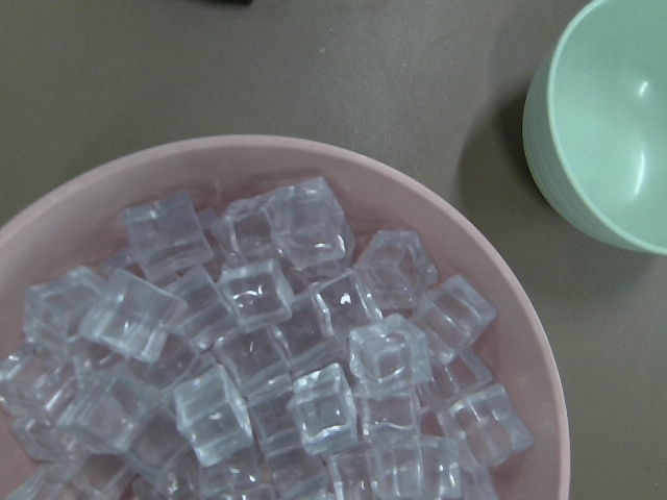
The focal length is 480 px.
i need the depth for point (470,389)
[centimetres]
Looks like 18.4 centimetres.

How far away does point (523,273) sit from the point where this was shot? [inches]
Its depth is about 10.7 inches.

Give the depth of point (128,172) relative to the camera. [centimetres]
Point (128,172) sits about 14.0 centimetres away.

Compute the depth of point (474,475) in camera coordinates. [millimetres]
Close to 181 millimetres.

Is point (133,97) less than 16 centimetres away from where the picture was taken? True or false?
False

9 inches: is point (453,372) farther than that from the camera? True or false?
False

